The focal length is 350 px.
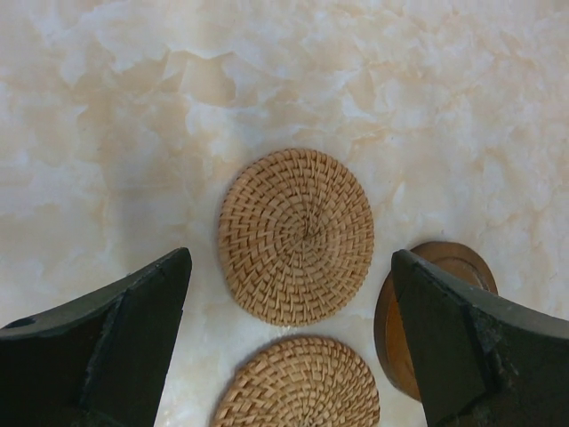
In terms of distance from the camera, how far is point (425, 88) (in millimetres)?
243

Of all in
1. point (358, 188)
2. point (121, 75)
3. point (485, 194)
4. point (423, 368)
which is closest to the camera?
point (423, 368)

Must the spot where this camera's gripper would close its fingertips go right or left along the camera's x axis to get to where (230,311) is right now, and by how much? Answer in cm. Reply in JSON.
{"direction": "left", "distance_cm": 3.2}

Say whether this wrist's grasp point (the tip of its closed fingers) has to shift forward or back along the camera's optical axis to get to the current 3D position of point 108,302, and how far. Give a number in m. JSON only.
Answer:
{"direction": "back", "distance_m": 0.059}

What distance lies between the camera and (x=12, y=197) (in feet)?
0.472

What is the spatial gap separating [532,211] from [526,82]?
0.110 meters

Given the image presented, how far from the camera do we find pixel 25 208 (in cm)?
14.6

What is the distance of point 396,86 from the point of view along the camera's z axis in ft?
0.761

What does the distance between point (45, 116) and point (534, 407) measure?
0.627 ft

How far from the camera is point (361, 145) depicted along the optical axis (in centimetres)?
21.9

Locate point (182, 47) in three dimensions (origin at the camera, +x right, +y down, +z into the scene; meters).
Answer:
(-0.054, -0.084, 0.174)

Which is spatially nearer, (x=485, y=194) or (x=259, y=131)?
(x=259, y=131)

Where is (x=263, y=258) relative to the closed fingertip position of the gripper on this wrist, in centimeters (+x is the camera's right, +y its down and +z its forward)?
(-1.5, 0.5, 3.8)

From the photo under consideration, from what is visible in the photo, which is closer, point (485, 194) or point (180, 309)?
point (180, 309)

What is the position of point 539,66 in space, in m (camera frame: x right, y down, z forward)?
(0.219, -0.129, 0.300)

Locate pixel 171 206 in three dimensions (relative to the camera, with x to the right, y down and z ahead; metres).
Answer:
(-0.058, -0.004, 0.170)

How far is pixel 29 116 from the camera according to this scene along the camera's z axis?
147mm

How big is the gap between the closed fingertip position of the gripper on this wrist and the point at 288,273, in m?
0.046

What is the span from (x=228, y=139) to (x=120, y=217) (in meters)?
0.066

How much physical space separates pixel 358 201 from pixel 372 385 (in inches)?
4.52

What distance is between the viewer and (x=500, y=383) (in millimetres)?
72

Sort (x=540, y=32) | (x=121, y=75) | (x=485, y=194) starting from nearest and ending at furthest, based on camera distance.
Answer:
(x=121, y=75), (x=485, y=194), (x=540, y=32)

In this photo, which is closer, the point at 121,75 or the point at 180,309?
the point at 180,309

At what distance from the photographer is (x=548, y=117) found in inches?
12.00

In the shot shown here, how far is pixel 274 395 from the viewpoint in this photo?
18.7 centimetres

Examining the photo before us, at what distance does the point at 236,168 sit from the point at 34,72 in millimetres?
97

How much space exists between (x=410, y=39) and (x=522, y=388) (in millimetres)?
234
